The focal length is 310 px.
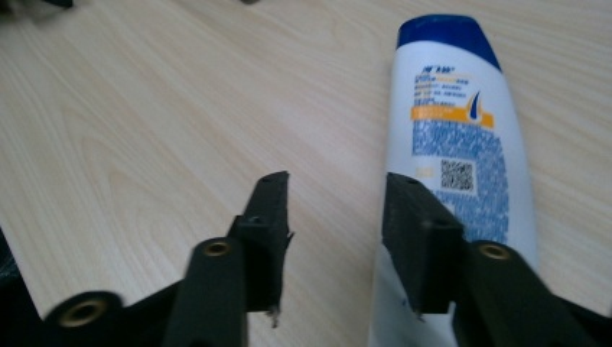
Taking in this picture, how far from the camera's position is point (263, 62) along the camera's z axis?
0.219 metres

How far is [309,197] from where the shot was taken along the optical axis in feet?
0.548

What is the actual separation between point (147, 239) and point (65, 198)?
0.071 m

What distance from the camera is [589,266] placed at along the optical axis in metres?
0.131

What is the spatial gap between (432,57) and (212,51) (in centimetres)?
15.9

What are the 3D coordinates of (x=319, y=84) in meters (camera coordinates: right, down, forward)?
(0.010, -0.058, 0.201)

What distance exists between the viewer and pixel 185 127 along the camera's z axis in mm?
204

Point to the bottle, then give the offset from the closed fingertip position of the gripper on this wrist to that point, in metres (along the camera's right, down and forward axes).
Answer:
[462,145], offset (0.056, -0.020, 0.015)

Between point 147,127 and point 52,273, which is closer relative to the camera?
point 52,273

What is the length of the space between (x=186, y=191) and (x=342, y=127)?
0.098m

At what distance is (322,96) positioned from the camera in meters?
0.196

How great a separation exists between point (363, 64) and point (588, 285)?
6.28 inches

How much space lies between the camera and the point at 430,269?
0.072 metres

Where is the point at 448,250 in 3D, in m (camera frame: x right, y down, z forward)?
(0.032, 0.017, 0.070)

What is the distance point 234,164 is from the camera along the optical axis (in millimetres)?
185

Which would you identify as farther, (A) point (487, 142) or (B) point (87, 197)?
(B) point (87, 197)

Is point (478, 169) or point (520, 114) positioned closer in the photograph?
point (478, 169)

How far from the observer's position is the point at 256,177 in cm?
17.8
